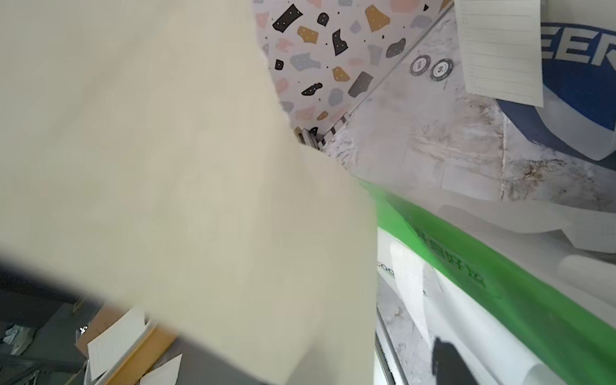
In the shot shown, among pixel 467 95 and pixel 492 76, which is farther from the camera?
pixel 467 95

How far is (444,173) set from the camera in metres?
0.463

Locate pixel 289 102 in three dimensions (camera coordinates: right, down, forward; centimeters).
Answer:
(-3.1, -17.1, 73.2)

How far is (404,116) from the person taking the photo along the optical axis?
56.2cm

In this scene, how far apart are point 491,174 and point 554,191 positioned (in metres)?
0.075

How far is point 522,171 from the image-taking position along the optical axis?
1.246 feet

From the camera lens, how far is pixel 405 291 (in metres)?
0.195

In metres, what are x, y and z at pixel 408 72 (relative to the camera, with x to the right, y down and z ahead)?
(0.176, -0.196, 0.598)

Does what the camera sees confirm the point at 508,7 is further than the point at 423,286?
Yes

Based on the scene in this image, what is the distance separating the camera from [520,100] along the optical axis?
0.257 meters

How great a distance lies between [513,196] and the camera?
1.246 ft

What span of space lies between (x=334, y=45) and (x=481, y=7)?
464mm

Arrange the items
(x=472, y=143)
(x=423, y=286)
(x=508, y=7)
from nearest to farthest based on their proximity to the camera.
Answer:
(x=423, y=286), (x=508, y=7), (x=472, y=143)

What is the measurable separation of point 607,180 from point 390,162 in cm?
29.0

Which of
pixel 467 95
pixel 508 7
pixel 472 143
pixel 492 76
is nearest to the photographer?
pixel 508 7

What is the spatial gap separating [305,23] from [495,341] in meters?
0.614

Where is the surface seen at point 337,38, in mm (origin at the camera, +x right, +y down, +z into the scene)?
(59, -274, 668)

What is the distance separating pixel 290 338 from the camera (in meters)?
0.103

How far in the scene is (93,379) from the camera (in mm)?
780

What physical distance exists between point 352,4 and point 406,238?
581 millimetres

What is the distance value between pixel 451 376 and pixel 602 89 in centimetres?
25.1

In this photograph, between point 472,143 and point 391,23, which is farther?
point 391,23

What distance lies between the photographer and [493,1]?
0.228m
